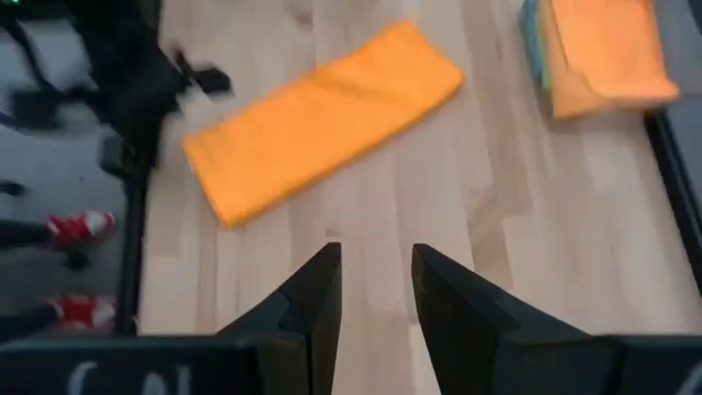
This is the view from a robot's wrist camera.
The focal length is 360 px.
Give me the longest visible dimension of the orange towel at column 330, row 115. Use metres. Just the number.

0.385

